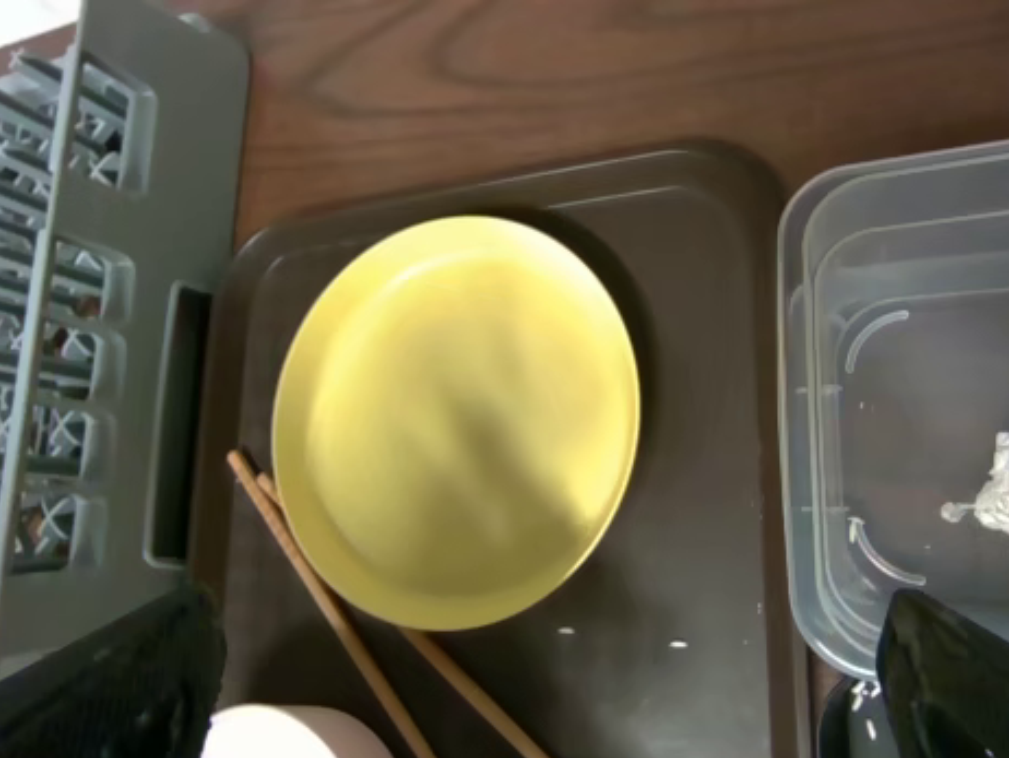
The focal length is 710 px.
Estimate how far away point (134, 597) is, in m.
0.348
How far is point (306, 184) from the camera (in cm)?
40.3
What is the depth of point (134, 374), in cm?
35.6
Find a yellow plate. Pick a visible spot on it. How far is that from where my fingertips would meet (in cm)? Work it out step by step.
Where the fingertips would meet: pixel (540, 650), depth: about 9.5 cm
Yellow plate: pixel (457, 418), depth: about 33.4 cm
Forward = object depth - fingertip depth = 33.4 - 9.5 = 23.9 cm
Right of the fingertips: about -3.9 cm
Down from the fingertips: about -2.2 cm
Straight-line distance = sqrt(forward^2 + right^2 + down^2) = sqrt(23.9^2 + (-3.9)^2 + (-2.2)^2) = 24.3 cm
